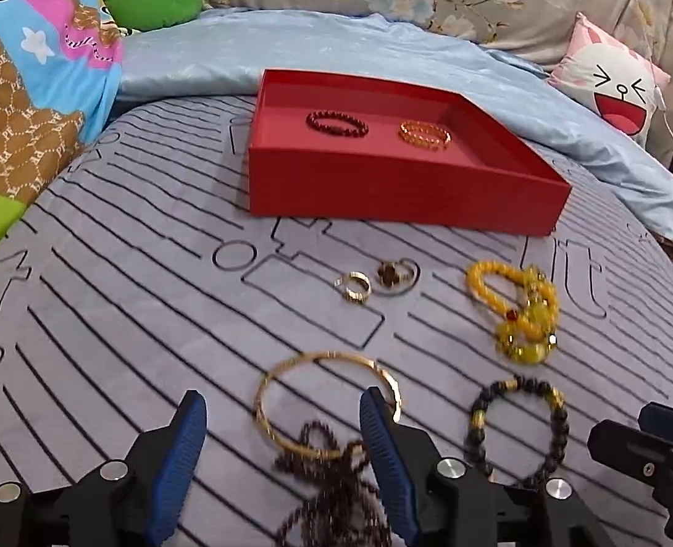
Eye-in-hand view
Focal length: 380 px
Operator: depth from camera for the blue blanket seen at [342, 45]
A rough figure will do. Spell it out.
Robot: sixty-four centimetres
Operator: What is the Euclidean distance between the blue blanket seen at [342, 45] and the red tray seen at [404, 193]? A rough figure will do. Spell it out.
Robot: fifty-five centimetres
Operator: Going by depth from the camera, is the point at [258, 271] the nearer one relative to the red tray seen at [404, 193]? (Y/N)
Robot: Y
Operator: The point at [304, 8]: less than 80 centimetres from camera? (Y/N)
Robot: N
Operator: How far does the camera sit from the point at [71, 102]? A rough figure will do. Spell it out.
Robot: thirty-three centimetres
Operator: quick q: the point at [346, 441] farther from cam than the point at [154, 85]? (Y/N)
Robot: N
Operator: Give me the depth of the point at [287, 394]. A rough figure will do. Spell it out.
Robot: sixteen centimetres
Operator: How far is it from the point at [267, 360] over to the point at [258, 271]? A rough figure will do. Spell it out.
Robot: six centimetres
